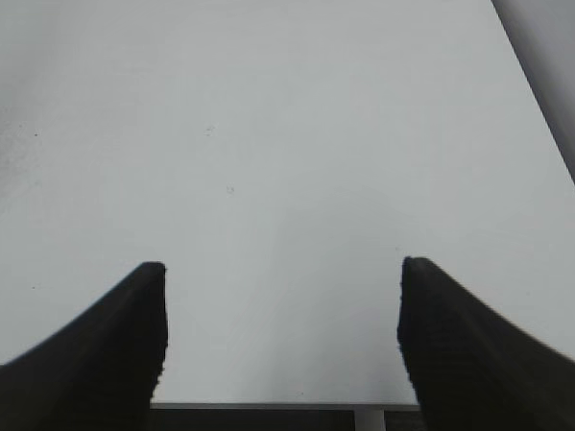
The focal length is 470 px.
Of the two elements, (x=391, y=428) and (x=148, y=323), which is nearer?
(x=148, y=323)

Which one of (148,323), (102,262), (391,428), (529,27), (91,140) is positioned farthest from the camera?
(529,27)

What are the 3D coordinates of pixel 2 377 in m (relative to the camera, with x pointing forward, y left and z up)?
(0.072, 0.043, -0.024)

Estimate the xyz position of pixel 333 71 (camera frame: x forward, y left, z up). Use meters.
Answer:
(0.452, -0.045, 0.140)

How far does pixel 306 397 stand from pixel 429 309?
22.6cm

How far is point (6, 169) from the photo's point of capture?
404 mm

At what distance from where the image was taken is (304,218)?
37.1 centimetres

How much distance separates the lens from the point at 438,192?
37.9 cm

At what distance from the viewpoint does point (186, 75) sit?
454mm

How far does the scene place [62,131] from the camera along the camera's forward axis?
423 mm

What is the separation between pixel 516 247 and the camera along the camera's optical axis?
35.3 cm

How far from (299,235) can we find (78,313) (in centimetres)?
16.7

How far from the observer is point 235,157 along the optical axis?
0.40 meters

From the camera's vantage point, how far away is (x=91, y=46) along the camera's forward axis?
0.48m

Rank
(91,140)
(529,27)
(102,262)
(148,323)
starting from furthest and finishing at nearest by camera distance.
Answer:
(529,27) → (91,140) → (102,262) → (148,323)

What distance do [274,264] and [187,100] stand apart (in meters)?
0.19

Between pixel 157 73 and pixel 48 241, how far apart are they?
0.624 ft

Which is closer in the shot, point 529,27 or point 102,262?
point 102,262

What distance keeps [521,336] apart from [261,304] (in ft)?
0.86

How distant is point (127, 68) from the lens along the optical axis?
1.511 ft

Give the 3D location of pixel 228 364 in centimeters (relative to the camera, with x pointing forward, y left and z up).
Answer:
(31.6, 3.9, -9.8)

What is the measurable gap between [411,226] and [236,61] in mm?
238

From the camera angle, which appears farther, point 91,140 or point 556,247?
point 91,140
